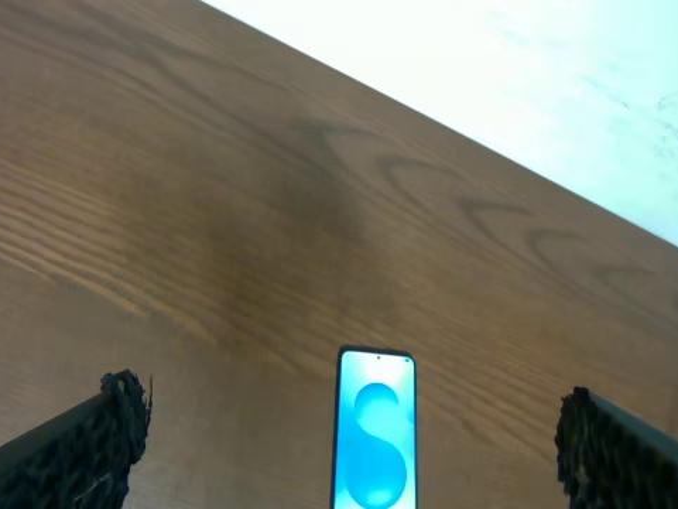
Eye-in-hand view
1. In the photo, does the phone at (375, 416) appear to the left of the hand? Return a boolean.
false
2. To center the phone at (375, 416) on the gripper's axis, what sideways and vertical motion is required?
right 2.0 cm and down 23.3 cm
